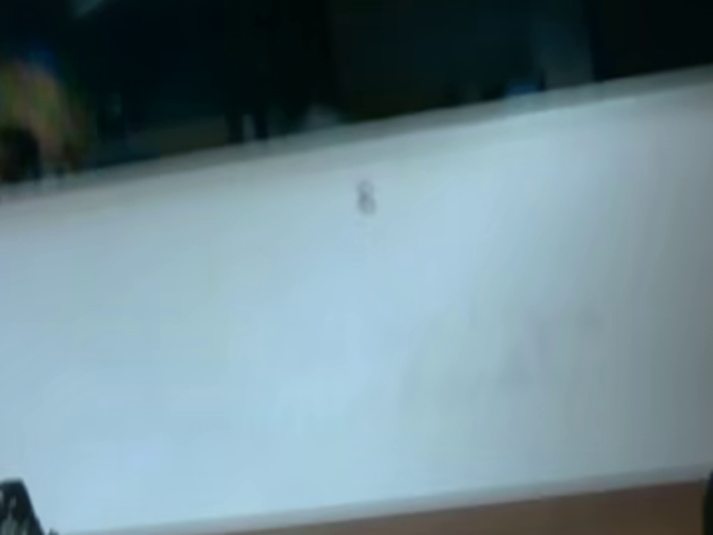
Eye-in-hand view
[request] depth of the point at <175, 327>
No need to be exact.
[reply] 65 centimeters.
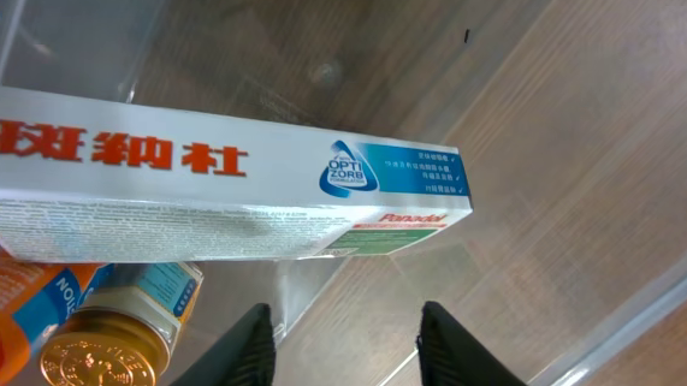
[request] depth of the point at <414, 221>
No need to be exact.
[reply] 12 centimeters.
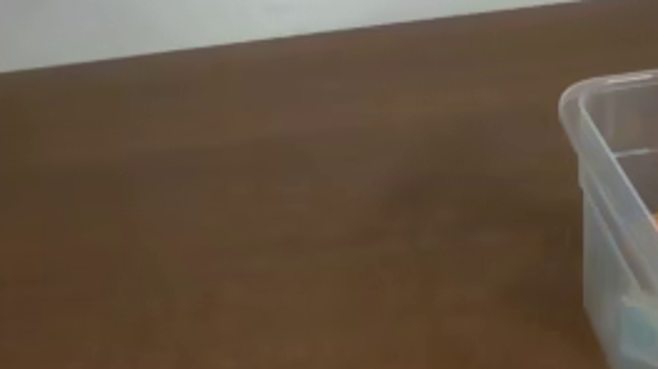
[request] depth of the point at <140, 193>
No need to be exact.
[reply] 46 centimeters.
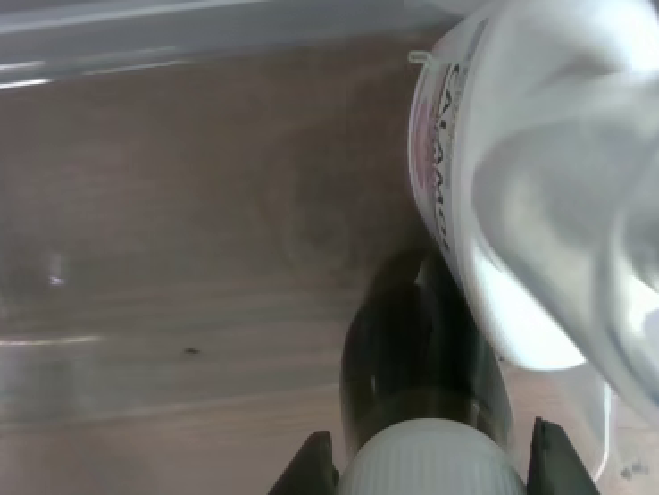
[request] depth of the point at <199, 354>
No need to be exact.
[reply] 20 centimeters.
